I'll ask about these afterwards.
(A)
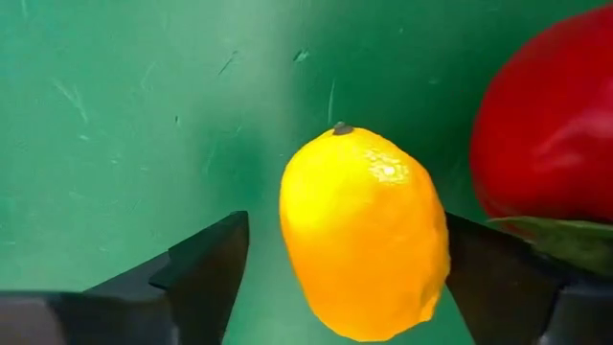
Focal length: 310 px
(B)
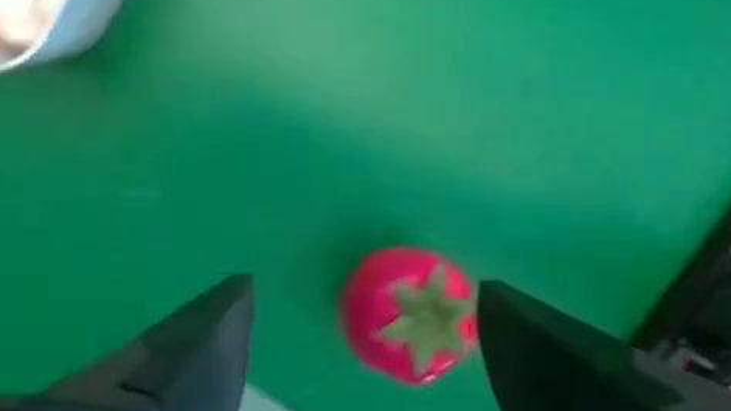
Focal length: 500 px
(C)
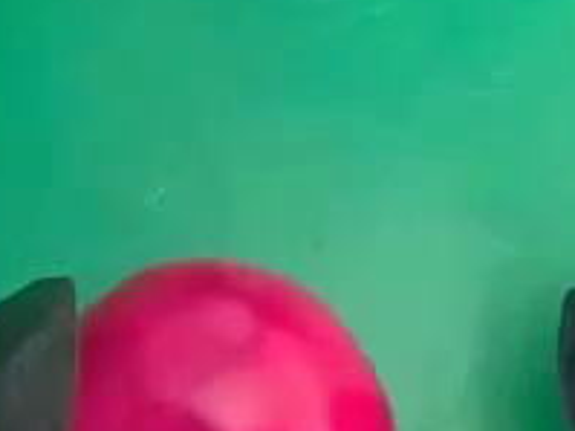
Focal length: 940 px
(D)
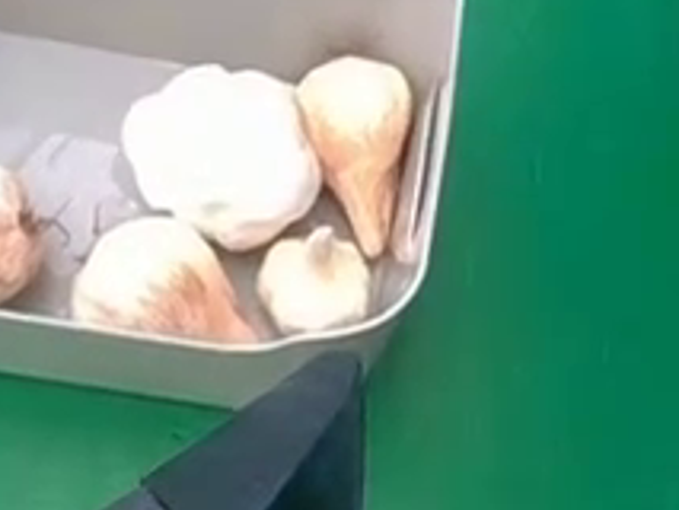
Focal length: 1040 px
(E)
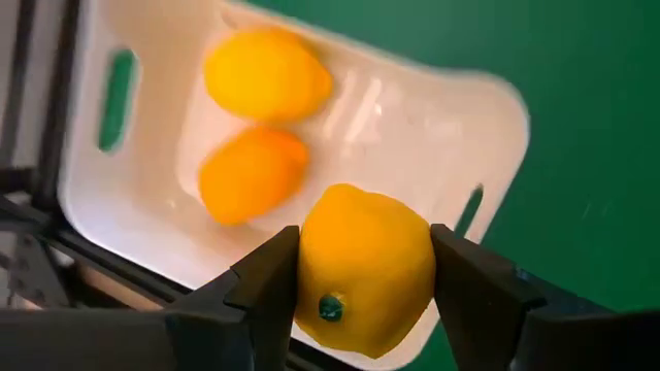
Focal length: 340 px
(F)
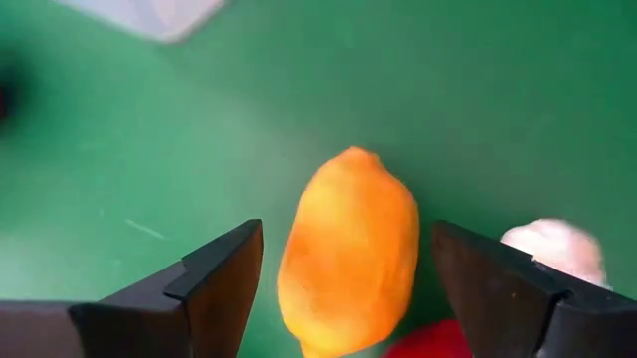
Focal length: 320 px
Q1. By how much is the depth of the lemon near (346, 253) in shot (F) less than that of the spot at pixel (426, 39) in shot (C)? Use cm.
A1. 15.0cm

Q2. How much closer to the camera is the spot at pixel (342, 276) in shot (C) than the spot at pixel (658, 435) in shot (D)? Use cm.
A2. 9.8cm

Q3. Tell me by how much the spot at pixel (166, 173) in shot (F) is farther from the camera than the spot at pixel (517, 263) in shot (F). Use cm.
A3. about 9.6cm

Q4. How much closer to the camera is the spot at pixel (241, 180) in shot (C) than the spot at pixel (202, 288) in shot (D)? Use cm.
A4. 6.8cm

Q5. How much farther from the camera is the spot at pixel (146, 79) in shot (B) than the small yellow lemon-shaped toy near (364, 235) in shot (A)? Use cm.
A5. 16.2cm

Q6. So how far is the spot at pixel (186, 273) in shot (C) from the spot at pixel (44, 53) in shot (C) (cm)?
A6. about 9.9cm

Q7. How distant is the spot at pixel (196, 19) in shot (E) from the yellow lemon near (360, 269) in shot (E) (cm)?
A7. about 18.5cm

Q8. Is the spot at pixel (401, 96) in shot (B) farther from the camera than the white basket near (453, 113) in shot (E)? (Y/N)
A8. Y

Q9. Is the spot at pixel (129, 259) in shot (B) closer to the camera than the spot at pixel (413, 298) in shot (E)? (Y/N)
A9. N

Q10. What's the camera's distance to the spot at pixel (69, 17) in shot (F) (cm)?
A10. about 18.5cm

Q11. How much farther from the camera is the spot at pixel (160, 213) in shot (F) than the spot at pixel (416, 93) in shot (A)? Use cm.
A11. 6.2cm

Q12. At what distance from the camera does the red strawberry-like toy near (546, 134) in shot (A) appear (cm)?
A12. about 6.2cm

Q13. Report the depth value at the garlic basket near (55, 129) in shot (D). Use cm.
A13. about 36.5cm

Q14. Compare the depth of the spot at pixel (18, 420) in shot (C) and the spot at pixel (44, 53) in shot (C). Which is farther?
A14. the spot at pixel (44, 53) in shot (C)

